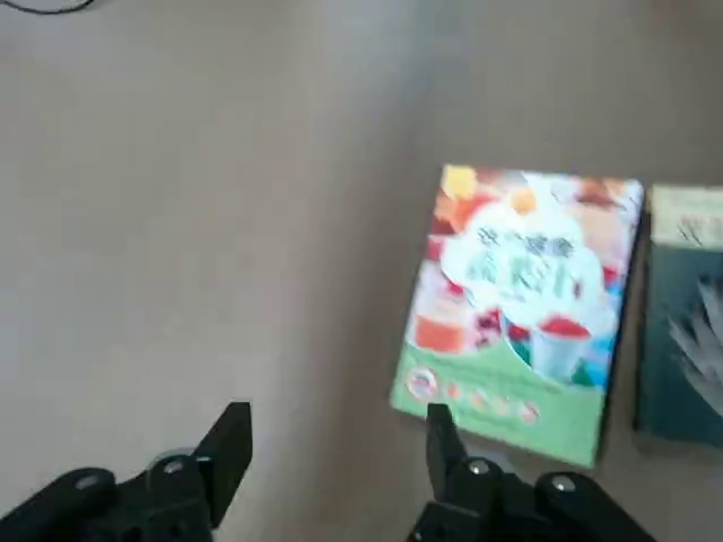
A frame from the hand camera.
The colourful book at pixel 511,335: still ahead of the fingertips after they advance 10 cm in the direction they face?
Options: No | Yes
Yes
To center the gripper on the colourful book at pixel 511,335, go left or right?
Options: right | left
right
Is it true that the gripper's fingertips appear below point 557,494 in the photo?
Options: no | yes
no
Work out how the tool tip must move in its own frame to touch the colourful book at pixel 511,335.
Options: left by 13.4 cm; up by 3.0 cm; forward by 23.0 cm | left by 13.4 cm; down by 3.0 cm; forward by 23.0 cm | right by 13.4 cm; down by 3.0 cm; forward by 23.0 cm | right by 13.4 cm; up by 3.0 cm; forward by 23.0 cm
right by 13.4 cm; down by 3.0 cm; forward by 23.0 cm
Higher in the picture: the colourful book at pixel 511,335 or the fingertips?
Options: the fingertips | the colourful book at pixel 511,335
the colourful book at pixel 511,335
